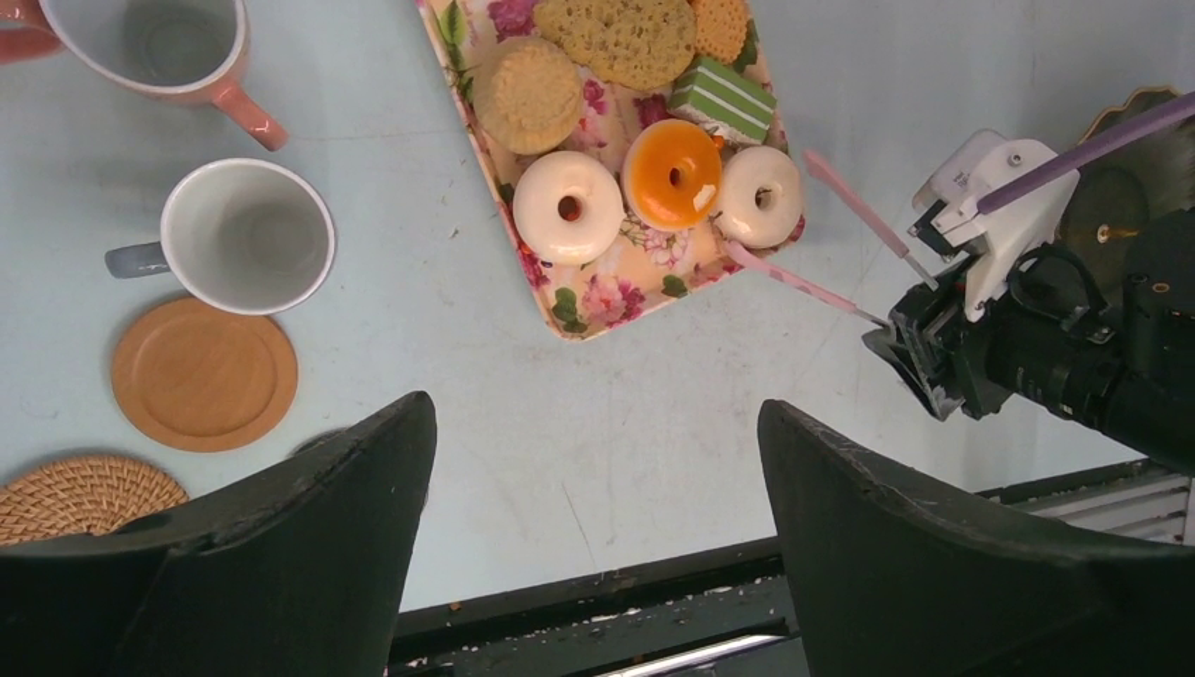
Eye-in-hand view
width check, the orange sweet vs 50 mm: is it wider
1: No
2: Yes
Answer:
2
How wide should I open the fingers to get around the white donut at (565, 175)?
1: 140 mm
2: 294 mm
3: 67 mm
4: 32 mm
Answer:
3
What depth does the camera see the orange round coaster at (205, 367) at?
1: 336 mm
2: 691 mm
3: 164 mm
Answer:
1
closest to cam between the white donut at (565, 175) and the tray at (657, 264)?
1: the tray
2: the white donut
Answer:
2
